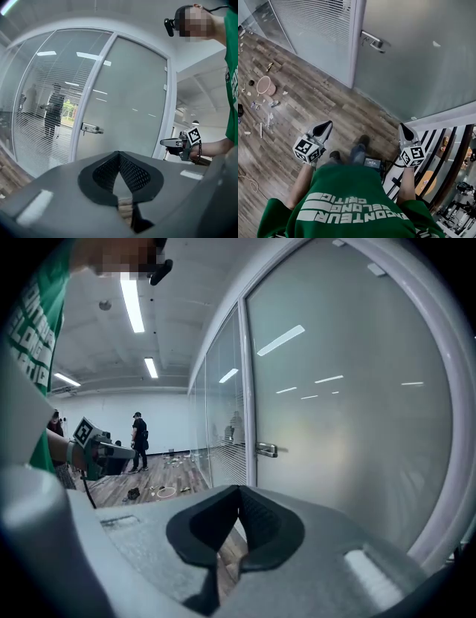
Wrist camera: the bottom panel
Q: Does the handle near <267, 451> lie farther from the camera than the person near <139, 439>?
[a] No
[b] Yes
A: [a] No
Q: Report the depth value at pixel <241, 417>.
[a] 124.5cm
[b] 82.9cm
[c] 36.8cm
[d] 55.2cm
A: [b] 82.9cm
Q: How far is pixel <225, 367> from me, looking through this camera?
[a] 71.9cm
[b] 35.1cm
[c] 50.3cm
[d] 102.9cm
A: [d] 102.9cm
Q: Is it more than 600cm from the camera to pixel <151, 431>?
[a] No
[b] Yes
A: [a] No
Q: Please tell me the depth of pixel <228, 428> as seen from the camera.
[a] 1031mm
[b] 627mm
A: [a] 1031mm
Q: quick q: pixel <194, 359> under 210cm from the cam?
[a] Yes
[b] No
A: [b] No
